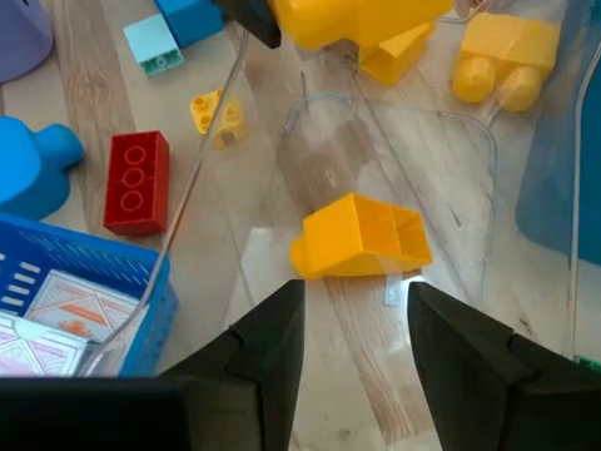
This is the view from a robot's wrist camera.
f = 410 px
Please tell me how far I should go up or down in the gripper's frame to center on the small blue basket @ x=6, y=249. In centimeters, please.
Down by 3.4 cm.
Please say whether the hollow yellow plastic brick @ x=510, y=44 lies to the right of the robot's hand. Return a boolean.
True
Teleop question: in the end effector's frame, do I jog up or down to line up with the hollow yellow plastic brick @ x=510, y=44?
Up.
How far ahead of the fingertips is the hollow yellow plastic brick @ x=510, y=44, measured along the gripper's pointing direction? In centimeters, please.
About 20.0 cm.
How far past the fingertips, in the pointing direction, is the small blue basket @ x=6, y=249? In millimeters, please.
About 110 mm.
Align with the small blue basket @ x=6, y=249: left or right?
Left.
